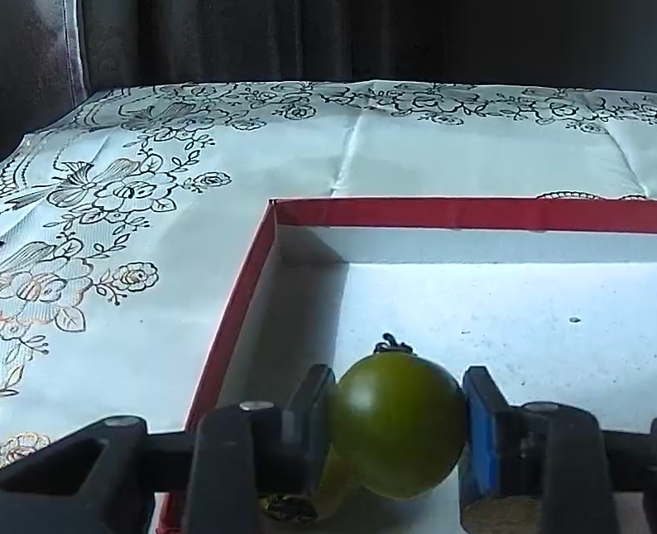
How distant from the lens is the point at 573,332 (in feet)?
0.81

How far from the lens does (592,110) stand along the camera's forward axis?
48.5 cm

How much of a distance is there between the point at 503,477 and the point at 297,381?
0.14m

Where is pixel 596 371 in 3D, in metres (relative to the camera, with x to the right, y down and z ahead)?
(0.106, 0.043, 0.228)

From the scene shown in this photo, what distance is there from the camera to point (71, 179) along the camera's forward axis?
410 millimetres

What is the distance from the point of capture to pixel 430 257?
294 millimetres

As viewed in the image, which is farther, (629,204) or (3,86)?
(3,86)

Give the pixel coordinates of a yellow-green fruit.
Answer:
(337, 480)

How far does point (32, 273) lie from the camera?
12.21 inches

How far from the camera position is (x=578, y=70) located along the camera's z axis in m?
1.09

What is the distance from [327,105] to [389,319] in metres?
0.28

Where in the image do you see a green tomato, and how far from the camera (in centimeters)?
(399, 422), 12.7 centimeters

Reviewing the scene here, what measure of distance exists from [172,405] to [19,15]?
54.8 cm

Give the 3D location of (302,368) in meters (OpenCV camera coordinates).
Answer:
(-0.011, 0.040, 0.242)

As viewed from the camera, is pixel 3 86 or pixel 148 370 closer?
pixel 148 370

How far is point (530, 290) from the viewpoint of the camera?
0.27 meters

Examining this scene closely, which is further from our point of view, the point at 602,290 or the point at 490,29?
the point at 490,29

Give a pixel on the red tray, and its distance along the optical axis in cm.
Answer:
(544, 215), 28.3 cm

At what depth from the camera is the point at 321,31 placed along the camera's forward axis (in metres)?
0.87

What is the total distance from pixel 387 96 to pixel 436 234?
26.4 cm
